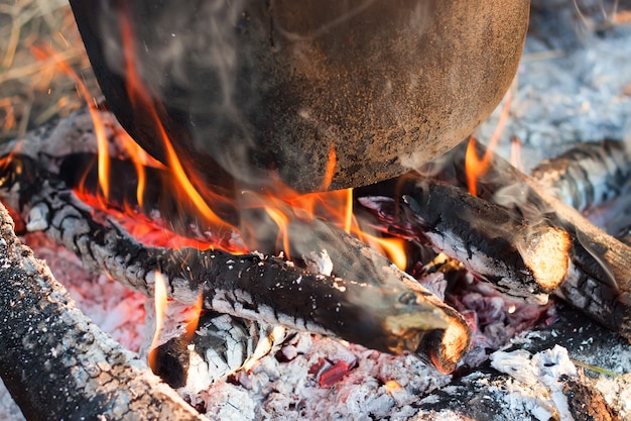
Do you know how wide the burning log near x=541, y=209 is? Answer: Approximately 0.07 meters.
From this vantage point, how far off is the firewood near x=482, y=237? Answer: Approximately 0.57 meters.
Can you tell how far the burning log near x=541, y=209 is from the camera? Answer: Approximately 0.61 meters.
